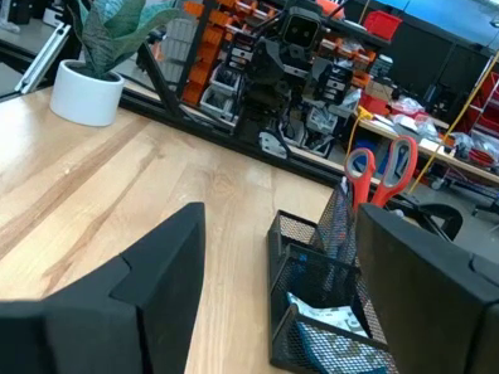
Operator: The organizer at column 321, row 280 is on the left or the right of the end effector?
a) right b) left
Robot: a
